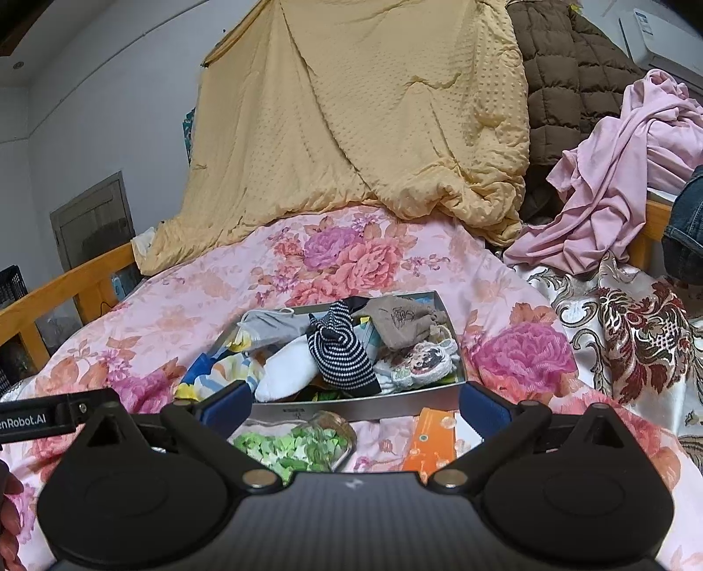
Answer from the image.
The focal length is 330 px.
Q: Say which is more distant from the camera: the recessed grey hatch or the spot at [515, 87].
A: The recessed grey hatch
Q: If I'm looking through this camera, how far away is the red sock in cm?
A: I can't find the red sock in this picture.
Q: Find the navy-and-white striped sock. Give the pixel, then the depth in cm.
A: [340, 351], 33.4 cm
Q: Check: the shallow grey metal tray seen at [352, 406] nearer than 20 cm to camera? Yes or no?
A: No
